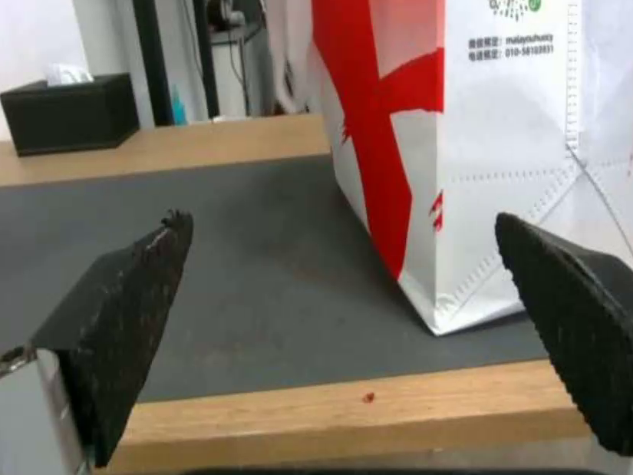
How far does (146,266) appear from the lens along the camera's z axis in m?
0.10

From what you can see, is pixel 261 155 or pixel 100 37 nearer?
pixel 261 155

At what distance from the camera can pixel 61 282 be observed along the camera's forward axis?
39.5 centimetres

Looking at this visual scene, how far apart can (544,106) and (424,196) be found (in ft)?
0.30

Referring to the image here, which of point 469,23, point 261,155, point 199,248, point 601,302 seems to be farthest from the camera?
point 261,155

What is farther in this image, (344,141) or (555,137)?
(344,141)

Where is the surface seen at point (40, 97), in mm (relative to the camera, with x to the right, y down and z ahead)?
(-526, -200, 699)

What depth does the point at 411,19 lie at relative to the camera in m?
0.24

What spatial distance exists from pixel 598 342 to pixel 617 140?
24.0cm

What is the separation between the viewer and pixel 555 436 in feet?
0.83

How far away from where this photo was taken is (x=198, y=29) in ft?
4.62

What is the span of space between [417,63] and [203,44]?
4.506 feet

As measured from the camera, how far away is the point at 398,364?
29.1 cm

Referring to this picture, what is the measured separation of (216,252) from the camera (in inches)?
16.65

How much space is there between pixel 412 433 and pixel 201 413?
0.15 meters

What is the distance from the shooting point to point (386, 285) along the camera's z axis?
0.36 meters

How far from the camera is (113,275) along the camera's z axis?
9.1cm

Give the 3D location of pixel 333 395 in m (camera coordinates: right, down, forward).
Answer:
(0.012, 0.087, 0.276)

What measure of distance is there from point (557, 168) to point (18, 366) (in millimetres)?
302

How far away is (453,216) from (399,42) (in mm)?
99

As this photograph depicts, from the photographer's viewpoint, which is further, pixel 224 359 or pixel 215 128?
pixel 215 128

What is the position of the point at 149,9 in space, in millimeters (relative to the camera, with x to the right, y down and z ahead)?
(-410, -418, 896)

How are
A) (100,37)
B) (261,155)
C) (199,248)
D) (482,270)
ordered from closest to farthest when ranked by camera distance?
(482,270) < (199,248) < (261,155) < (100,37)
